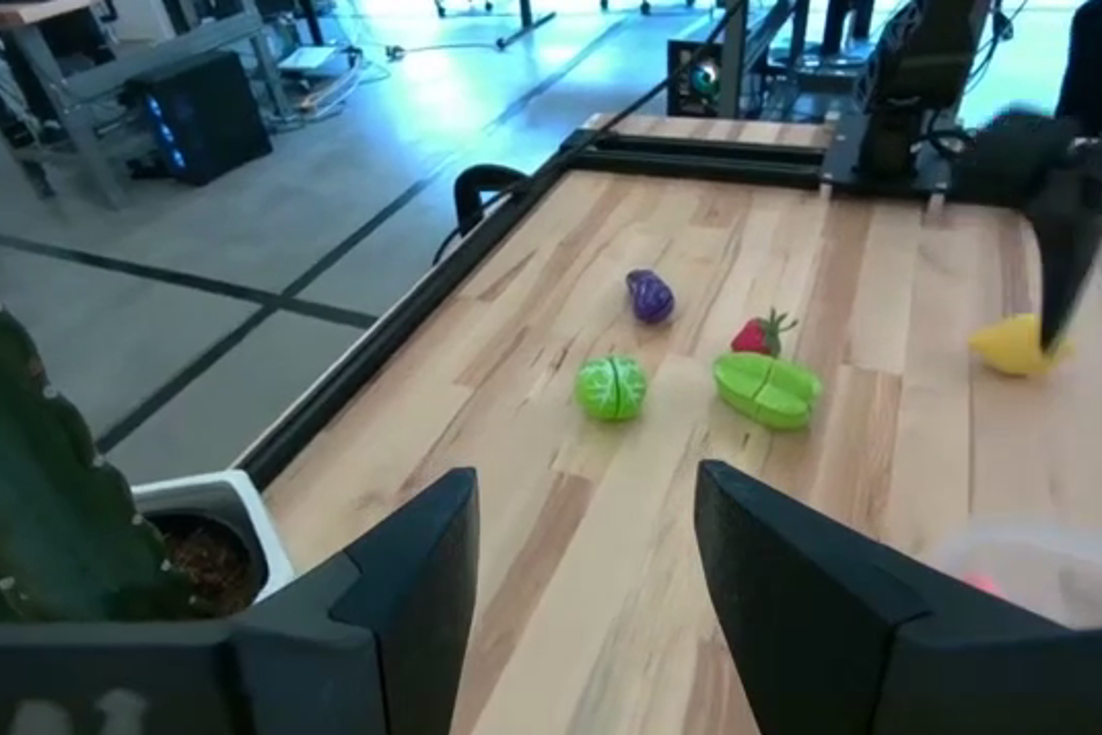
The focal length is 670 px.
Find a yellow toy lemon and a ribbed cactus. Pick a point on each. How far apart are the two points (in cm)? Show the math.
Yellow toy lemon: at (1006, 342), depth ≈ 49.1 cm
Ribbed cactus: at (1, 521), depth ≈ 19.4 cm
Difference in the image plane ≈ 51.8 cm
Depth difference = 49.1 − 19.4 = 29.7 cm
Total distance = √(difference in the image plane² + depth difference²) = √(51.8² + 29.7²) = 59.7 cm
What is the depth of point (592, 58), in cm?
419.6
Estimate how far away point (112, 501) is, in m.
0.225
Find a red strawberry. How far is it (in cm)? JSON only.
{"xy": [759, 336], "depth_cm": 52.9}
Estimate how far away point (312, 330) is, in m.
2.214
